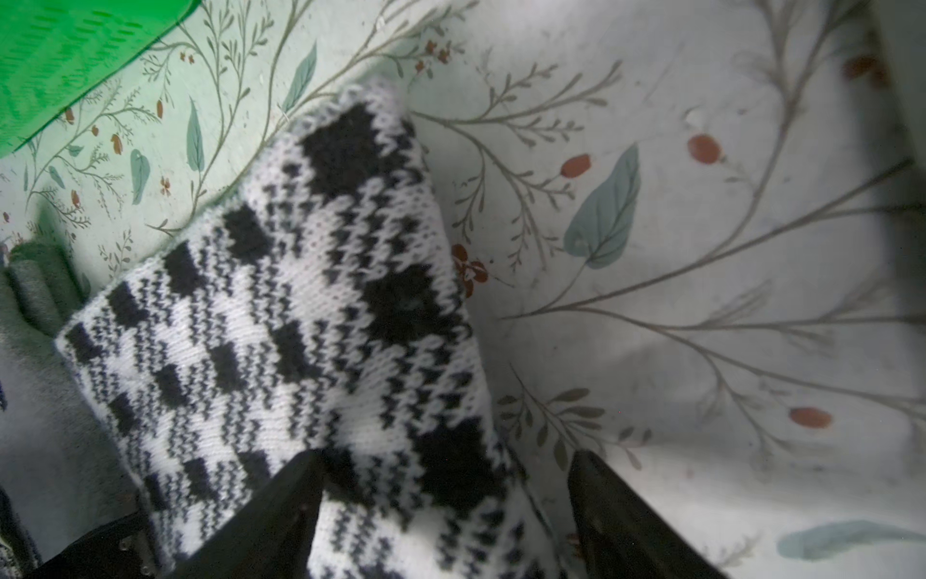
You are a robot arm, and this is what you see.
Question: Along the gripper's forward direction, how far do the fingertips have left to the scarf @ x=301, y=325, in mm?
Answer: Around 18 mm forward.

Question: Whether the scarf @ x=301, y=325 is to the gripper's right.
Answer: No.

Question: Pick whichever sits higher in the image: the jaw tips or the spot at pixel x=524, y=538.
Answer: The jaw tips are higher in the image.

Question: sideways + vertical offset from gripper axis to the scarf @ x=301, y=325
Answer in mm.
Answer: Move the gripper 45 mm left and 35 mm up.

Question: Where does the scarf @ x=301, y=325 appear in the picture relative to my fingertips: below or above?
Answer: The scarf @ x=301, y=325 appears above the fingertips in the picture.

